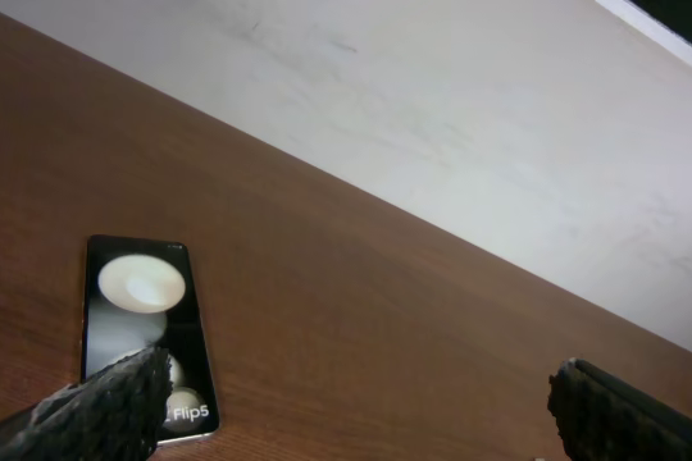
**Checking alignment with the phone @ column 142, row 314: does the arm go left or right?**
Left, as far as I can tell.

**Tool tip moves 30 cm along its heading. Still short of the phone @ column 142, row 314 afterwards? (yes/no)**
No

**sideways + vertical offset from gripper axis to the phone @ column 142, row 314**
Shift 15.2 cm left and 10.0 cm down.

